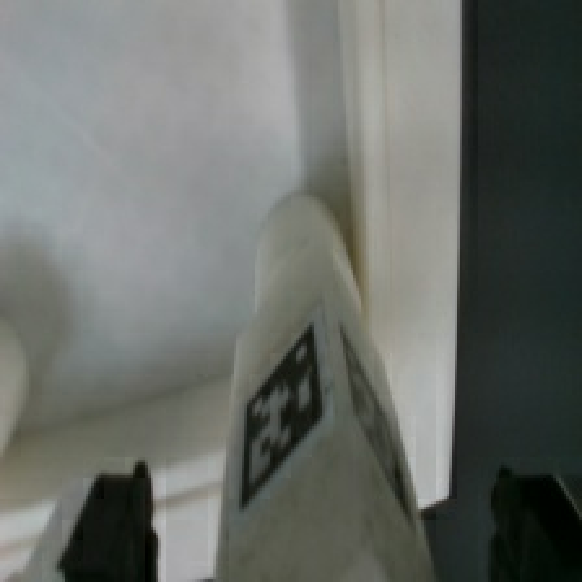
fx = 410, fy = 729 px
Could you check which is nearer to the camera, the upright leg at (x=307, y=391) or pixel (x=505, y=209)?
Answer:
the upright leg at (x=307, y=391)
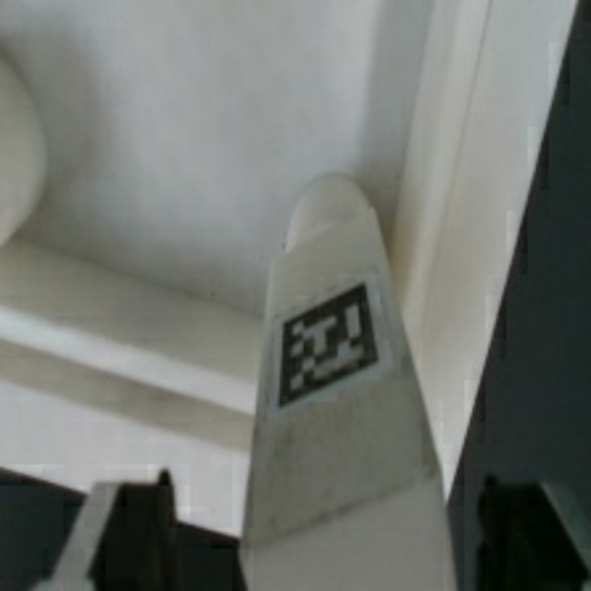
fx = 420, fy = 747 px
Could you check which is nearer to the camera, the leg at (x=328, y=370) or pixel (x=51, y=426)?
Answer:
the leg at (x=328, y=370)
